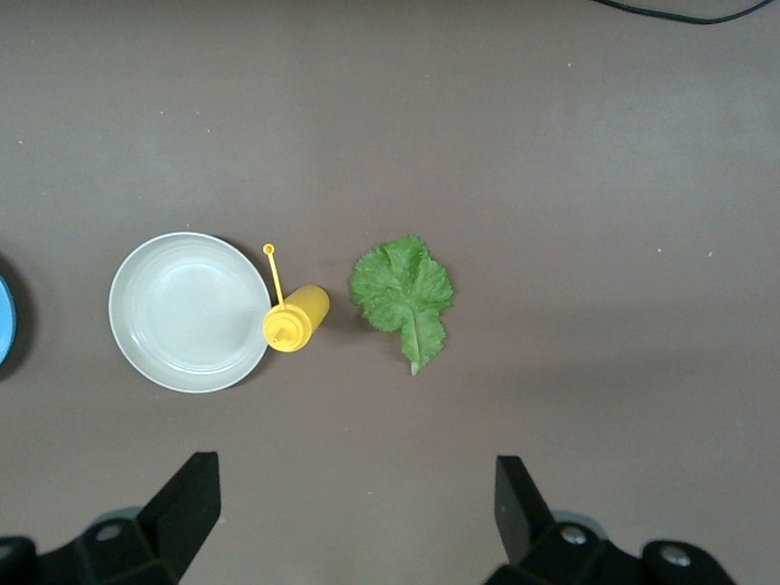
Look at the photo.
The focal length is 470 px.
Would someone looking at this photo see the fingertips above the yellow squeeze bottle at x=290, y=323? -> no
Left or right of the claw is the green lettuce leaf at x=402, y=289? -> right
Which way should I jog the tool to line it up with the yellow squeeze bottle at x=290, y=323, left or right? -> left
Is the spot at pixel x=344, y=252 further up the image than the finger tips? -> yes
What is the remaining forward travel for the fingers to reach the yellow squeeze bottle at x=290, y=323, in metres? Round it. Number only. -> 0.28
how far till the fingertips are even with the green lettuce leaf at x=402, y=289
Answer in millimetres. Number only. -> 408
